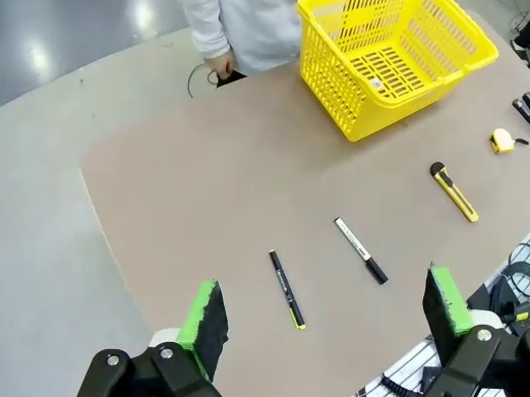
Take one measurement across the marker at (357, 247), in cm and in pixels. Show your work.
True size ≈ 13.7 cm
Endpoints: (336, 219), (384, 282)
Size in pixels = √((384 - 336)² + (282 - 219)²) = 79 px
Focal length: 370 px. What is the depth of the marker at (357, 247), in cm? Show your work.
Depth = focal length × true size / size in pixels = 370 × 13.7 / 79 = 64.2 cm
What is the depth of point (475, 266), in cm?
64.3
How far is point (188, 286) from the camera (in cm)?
53.5
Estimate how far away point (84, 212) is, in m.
1.366
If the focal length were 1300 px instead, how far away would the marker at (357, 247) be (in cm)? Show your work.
Depth = focal length × true size / size in pixels = 1300 × 13.7 / 79 = 225.4 cm
